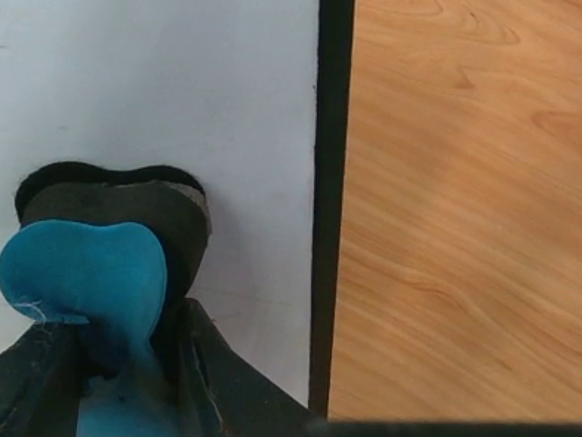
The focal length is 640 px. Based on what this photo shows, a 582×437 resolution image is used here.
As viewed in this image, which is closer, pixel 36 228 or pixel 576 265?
pixel 36 228

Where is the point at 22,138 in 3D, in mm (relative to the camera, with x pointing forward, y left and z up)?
(112, 50, 15)

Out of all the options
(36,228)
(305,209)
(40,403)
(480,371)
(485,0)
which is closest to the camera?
(40,403)

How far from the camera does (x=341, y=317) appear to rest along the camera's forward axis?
0.247 m

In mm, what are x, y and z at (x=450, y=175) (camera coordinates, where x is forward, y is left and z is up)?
(264, -59, 16)

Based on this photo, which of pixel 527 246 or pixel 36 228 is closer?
pixel 36 228

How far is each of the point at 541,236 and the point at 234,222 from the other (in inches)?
6.52

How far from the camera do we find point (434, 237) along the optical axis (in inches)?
10.14

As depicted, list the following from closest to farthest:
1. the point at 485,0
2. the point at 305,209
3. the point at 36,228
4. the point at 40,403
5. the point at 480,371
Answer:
the point at 40,403 < the point at 36,228 < the point at 305,209 < the point at 480,371 < the point at 485,0

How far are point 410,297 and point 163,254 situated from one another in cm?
15.9

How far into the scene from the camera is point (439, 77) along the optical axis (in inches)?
10.74

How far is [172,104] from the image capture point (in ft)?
0.369

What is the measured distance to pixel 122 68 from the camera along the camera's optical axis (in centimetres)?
10.6

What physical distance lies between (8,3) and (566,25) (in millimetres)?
246

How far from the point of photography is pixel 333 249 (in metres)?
0.141

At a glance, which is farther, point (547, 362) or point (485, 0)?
point (485, 0)

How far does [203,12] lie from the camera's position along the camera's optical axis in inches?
4.03

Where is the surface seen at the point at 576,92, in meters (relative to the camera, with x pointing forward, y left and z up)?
(0.277, -0.109, 0.049)

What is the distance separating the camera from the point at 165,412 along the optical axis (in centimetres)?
12.9

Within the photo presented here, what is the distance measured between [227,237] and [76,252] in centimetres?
3.7

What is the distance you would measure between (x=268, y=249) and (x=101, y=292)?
42 mm

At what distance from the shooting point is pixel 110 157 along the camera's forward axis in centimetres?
11.8

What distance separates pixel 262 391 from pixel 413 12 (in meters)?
0.222
